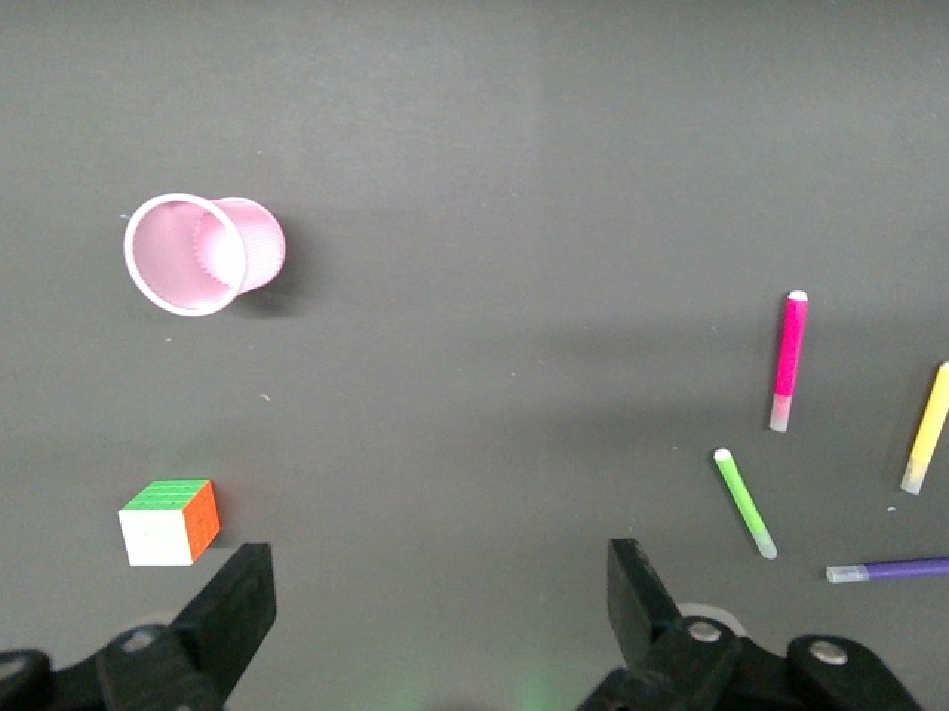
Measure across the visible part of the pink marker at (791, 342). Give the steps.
Actual size ≈ 13.4 cm
Endpoints: (780, 430), (799, 290)
Size in the image = sqrt((799 - 780)^2 + (430 - 290)^2) = 141 px
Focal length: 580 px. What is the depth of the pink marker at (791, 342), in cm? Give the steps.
Depth = focal length * actual size / size in the image = 580 * 13.4 / 141 = 55.1 cm
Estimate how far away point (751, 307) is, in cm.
51.9
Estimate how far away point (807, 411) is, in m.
0.545
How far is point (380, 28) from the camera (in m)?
0.463
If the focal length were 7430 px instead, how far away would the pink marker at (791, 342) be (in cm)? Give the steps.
Depth = focal length * actual size / size in the image = 7430 * 13.4 / 141 = 706.1 cm
